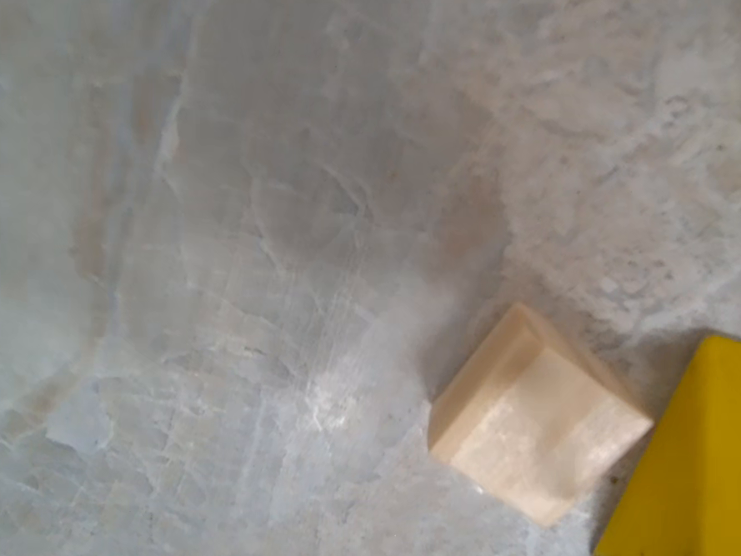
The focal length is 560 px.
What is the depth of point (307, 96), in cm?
10.0
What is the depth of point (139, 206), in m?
0.109
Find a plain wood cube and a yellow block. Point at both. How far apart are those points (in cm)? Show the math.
Plain wood cube: at (536, 418), depth ≈ 10.3 cm
Yellow block: at (730, 519), depth ≈ 9.8 cm
Gap in the image plane ≈ 3.6 cm
Depth gap = 10.3 − 9.8 = 0.5 cm
Total distance = √(gap in the image plane² + depth gap²) = √(3.6² + 0.5²) = 3.6 cm
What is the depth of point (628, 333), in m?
0.112
